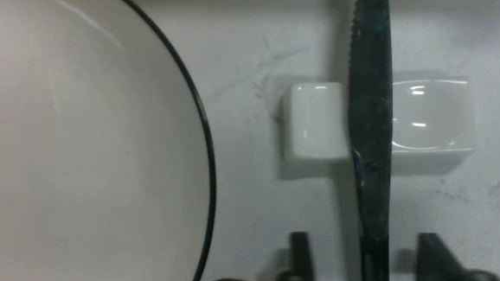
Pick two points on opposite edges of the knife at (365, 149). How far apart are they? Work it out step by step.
Real size: about 1.5 cm
Endpoints: (350, 149), (391, 149)
Size in pixels = 391 - 350 = 41 px
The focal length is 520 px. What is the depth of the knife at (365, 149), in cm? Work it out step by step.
Depth = focal length * real size / size in pixels = 520 * 1.5 / 41 = 19.0 cm
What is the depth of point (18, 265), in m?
0.199
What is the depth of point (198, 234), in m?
0.196
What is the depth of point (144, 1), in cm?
21.8
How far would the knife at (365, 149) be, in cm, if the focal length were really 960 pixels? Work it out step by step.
Depth = focal length * real size / size in pixels = 960 * 1.5 / 41 = 35.1 cm
